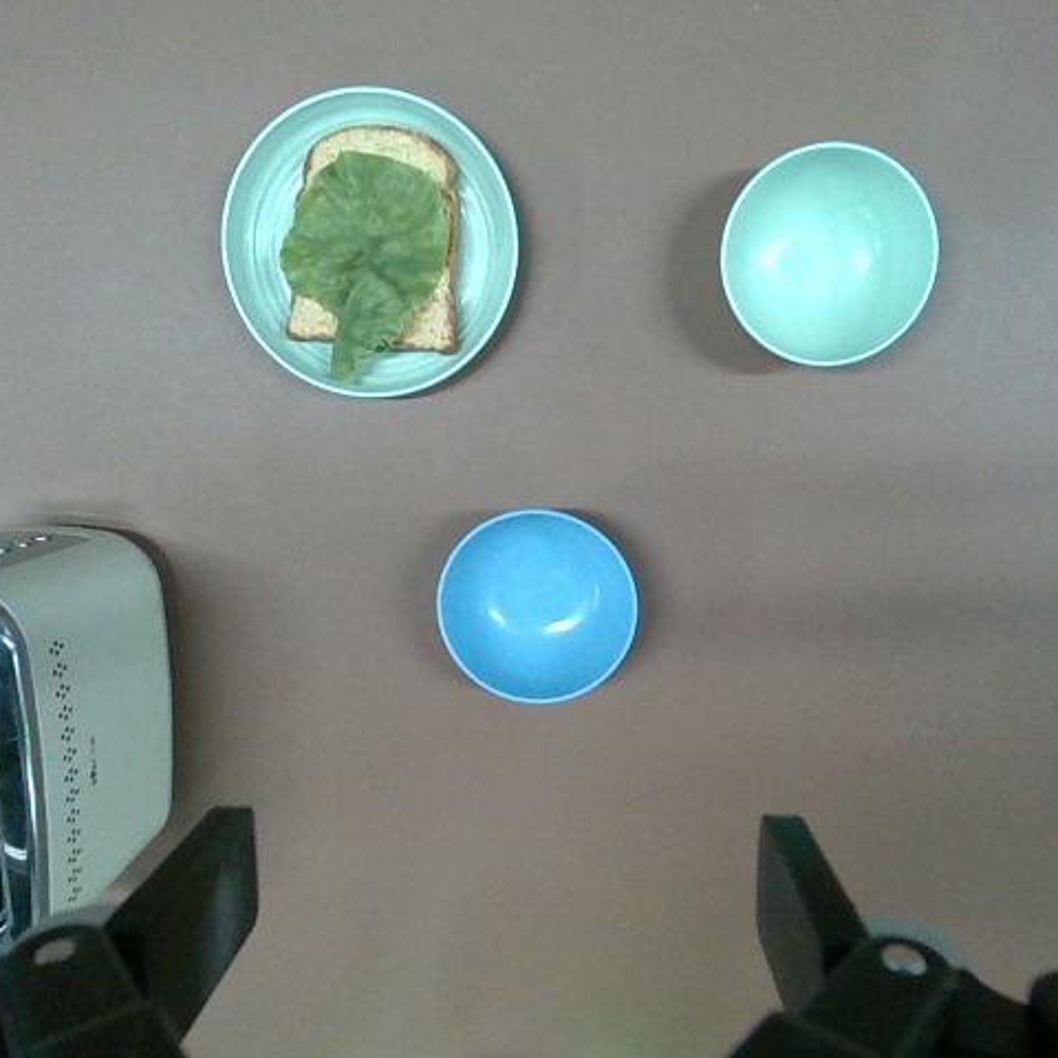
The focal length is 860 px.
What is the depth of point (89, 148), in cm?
58.3
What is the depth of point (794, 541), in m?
0.62
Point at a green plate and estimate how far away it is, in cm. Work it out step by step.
Position in the image: (263, 188)
Endpoints: (369, 87), (369, 395)
Span in pixels = 395 - 87 = 308 px
Actual span: about 20.0 cm
Depth = focal length * actual span / span in pixels = 860 * 20.0 / 308 = 55.8 cm
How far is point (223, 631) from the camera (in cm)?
64.2
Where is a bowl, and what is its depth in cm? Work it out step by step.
Position in the image: (832, 230)
Endpoints: (829, 144), (829, 364)
Span in pixels = 364 - 144 = 220 px
Actual span: about 13.5 cm
Depth = focal length * actual span / span in pixels = 860 * 13.5 / 220 = 52.8 cm
